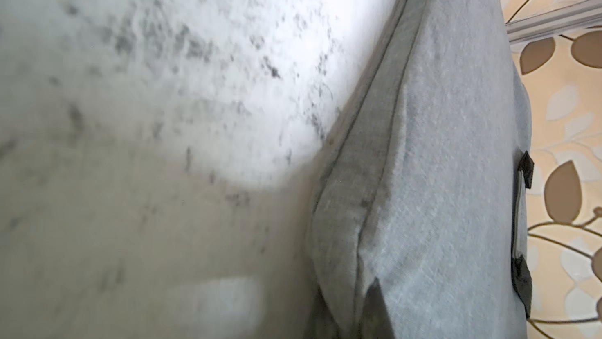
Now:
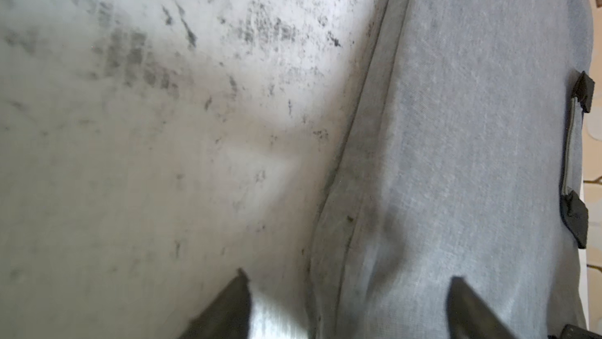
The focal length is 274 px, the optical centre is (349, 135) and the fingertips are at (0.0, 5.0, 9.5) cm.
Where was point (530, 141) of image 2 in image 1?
[497, 195]
